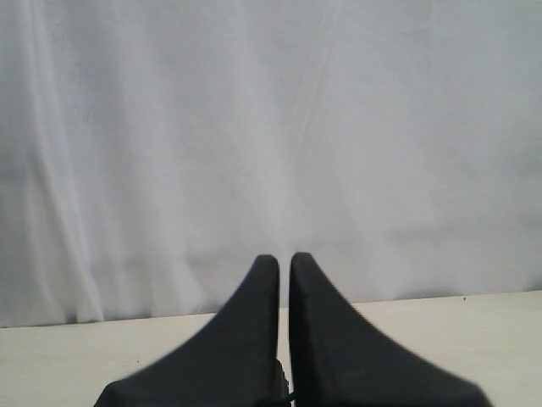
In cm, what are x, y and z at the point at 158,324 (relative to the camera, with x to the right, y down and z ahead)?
(-21.6, 26.5, 81.6)

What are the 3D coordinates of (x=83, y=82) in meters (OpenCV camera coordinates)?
(-0.348, -0.196, 0.784)

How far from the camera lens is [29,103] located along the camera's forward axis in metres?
0.783

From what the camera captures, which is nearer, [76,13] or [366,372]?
[366,372]

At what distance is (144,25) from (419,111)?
0.491 meters

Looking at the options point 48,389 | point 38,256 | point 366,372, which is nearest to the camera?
point 366,372

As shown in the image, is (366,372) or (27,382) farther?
(27,382)

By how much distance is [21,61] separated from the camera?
767 mm

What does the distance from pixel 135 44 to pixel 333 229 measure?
1.575 feet

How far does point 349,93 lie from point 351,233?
24.0cm

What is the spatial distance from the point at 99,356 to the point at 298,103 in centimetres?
55.4

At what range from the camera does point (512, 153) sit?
25.86 inches

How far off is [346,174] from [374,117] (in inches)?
4.12

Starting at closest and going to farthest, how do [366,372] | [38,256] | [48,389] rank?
1. [366,372]
2. [48,389]
3. [38,256]

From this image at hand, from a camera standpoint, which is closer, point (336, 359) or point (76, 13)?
point (336, 359)

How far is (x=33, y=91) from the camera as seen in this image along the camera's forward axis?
77.8 centimetres

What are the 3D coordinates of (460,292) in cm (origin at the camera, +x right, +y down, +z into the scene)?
(32.6, 17.8, 72.1)

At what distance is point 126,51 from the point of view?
0.753 m

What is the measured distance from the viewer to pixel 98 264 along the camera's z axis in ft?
2.833

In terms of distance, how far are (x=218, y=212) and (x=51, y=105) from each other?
1.229 ft

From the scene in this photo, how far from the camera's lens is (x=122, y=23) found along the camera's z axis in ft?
2.439

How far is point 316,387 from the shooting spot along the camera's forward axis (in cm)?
6.2

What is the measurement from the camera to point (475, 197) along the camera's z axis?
682 millimetres
